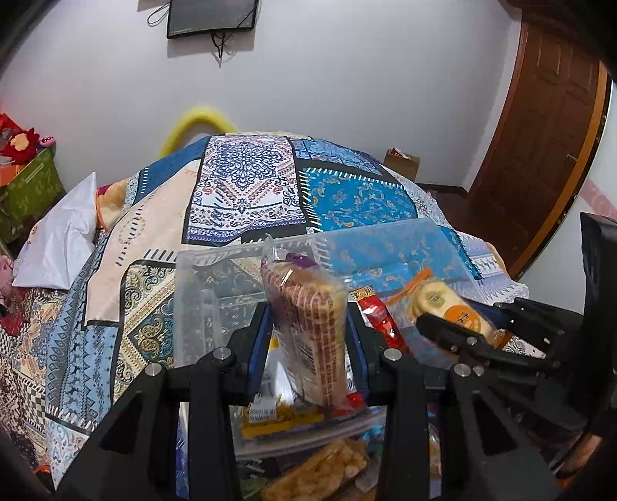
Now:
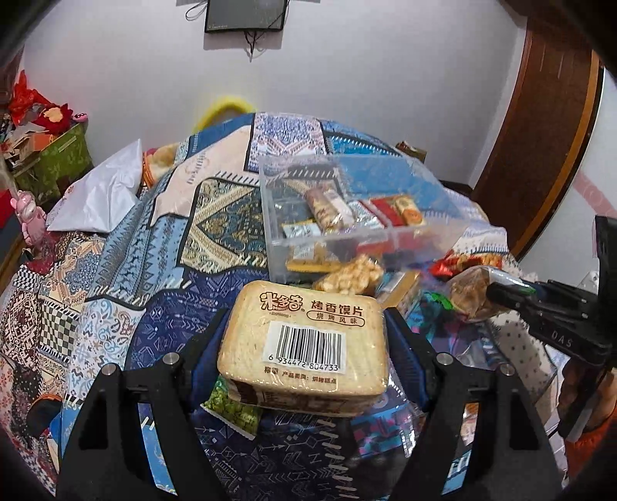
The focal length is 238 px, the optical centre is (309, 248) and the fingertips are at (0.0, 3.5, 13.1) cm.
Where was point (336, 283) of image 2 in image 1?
[294, 489]
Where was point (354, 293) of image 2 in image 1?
[317, 499]
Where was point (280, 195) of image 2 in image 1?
[229, 287]
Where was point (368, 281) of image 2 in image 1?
[341, 481]
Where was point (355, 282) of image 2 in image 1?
[322, 484]
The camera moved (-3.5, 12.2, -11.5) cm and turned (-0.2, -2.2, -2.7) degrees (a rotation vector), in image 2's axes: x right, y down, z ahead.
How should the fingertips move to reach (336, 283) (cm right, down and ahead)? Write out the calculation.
In image 1: (294, 489)
Lens distortion: too large to triangulate
Depth by eye: about 20.5 cm
Right of the camera = (x - centre x) * depth / focal length = (336 - 309) * 20.5 / 238 = 2.3 cm
Down from the camera = (y - centre y) * depth / focal length = (283 - 248) * 20.5 / 238 = 3.0 cm
Offset = (right, down, depth) - fingertips = (2.3, 3.0, 20.5) - (0.0, 3.5, 13.1) = (2.3, -0.5, 7.4) cm
If I closed now, would that point be between the fingertips? no
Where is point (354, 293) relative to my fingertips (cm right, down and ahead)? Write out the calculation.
In image 1: (317, 499)
Lens distortion: too large to triangulate
Depth by eye: about 20.0 cm
Right of the camera: about 3.9 cm
Down from the camera: about 3.9 cm
Offset = (right, down, depth) - fingertips = (3.9, 3.9, 20.0) - (0.0, 3.5, 13.1) = (3.9, 0.4, 6.9) cm
If I closed now, would that point be between the fingertips? no
